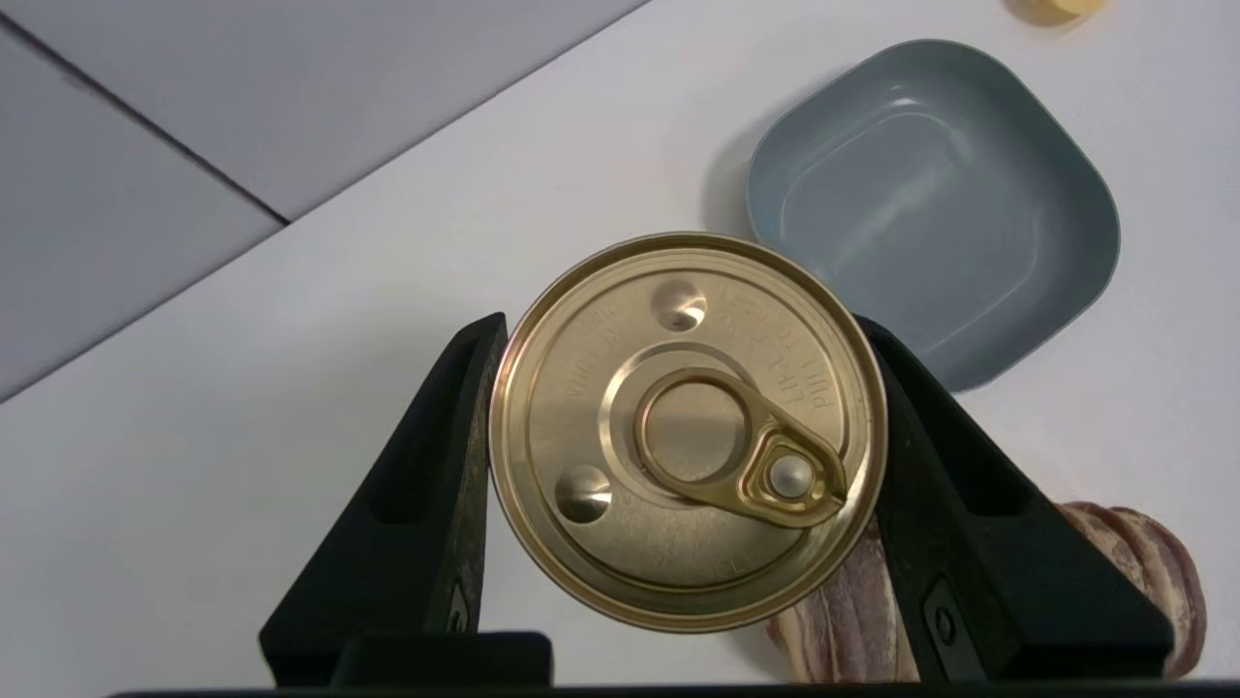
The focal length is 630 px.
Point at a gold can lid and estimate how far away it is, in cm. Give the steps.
Position in the image: (691, 403)
Opposite edges: (688, 233), (688, 631)
Span in the image = 631 - 233 = 398 px
True span: about 6.3 cm
Depth = focal length * true span / span in the image = 630 * 6.3 / 398 = 10.0 cm
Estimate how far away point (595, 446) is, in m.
0.100
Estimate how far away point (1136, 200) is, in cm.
28.4
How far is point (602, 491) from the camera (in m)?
0.098
